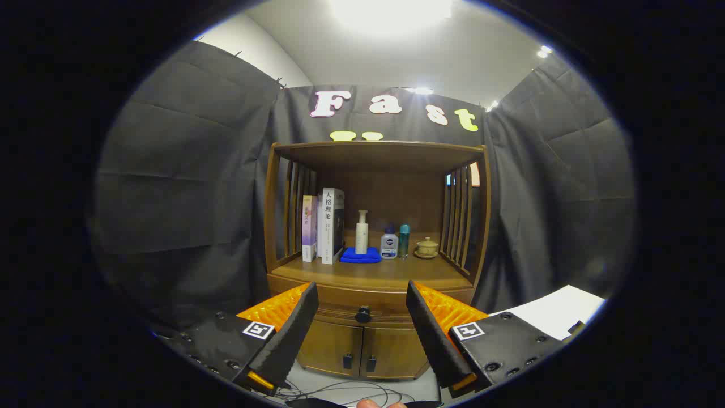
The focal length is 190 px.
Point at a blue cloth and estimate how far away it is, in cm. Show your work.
Pixel: (355, 258)
Edge pixels: (342, 255), (379, 255)
Span in the image = 379 − 342 = 37 px
Physical span ≈ 12.4 cm
Depth = focal length × physical span / span in the image = 190 × 12.4 / 37 = 63.7 cm
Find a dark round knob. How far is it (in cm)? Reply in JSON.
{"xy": [363, 318], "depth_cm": 34.4}
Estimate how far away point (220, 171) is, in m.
0.771
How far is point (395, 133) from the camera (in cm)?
118.5
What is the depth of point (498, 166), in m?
1.087
